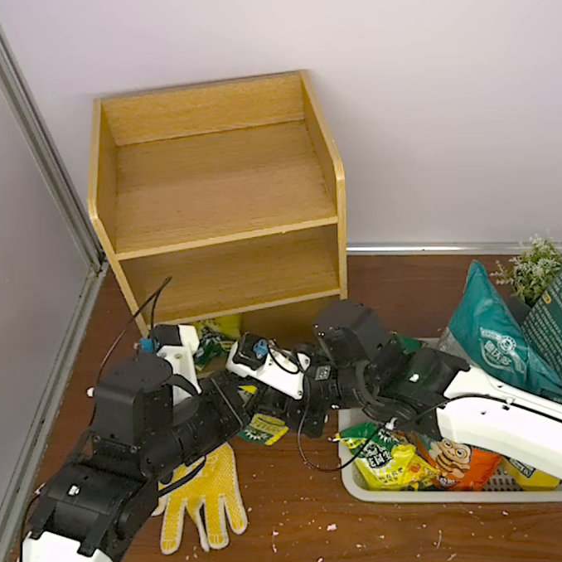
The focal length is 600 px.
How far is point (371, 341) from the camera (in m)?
0.606
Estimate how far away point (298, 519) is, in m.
0.888
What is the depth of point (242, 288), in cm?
95.6
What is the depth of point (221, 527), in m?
0.877
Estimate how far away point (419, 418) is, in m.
0.585
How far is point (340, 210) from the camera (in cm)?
82.2
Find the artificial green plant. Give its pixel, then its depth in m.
(530, 273), 0.964 m
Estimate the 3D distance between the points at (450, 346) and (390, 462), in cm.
18.1
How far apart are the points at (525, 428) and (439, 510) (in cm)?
41.7
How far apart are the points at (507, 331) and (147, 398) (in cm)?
45.9
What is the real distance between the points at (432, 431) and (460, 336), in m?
0.248
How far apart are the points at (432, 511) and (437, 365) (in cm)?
38.4
